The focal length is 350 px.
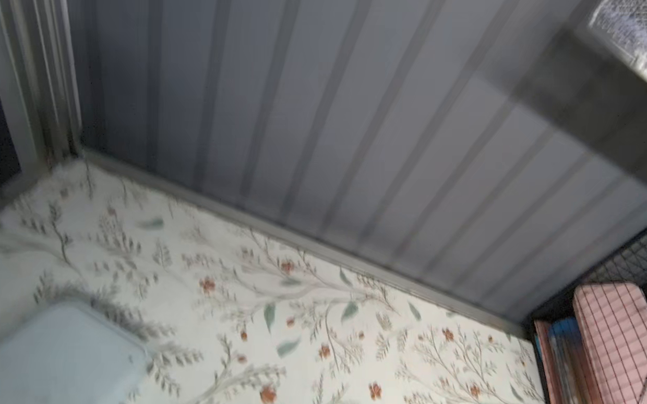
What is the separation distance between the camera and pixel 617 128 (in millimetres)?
327

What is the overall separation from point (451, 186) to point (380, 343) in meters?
0.198

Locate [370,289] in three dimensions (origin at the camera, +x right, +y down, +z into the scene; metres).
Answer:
(0.065, 0.109, 0.453)

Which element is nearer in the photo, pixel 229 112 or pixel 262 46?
pixel 262 46

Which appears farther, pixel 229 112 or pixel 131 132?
pixel 131 132

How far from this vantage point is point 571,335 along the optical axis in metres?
0.452

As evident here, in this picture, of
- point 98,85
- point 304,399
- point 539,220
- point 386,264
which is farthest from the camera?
point 386,264

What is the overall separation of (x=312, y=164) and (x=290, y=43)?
0.128 meters

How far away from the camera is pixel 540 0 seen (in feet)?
0.951

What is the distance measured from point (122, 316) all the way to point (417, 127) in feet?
1.098

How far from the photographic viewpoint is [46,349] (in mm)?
290

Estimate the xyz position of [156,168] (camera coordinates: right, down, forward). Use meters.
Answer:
(-0.207, -0.036, 0.502)

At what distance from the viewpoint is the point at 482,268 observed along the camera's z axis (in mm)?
488

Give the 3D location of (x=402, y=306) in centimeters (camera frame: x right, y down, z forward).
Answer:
(10.7, 13.2, 44.9)

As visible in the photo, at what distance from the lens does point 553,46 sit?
1.000 ft

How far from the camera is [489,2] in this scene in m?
0.301

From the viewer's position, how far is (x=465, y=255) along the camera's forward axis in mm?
479

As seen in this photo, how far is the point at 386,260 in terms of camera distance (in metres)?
0.515

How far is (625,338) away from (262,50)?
524 millimetres

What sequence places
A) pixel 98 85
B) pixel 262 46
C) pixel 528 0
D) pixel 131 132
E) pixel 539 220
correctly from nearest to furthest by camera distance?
pixel 528 0, pixel 262 46, pixel 539 220, pixel 98 85, pixel 131 132

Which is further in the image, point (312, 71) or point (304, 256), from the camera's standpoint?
point (304, 256)

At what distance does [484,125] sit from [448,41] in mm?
90

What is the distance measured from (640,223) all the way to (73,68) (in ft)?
2.209
